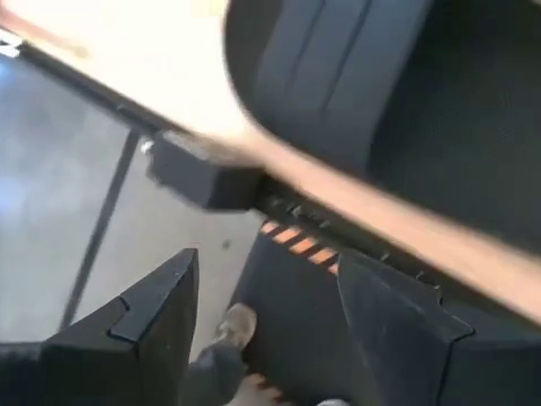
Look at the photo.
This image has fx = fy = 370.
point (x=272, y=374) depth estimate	1108 mm.
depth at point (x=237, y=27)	192 mm.
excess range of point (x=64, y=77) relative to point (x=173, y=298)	248 mm.
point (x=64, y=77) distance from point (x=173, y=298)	329 mm.
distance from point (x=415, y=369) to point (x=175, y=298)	49 mm.
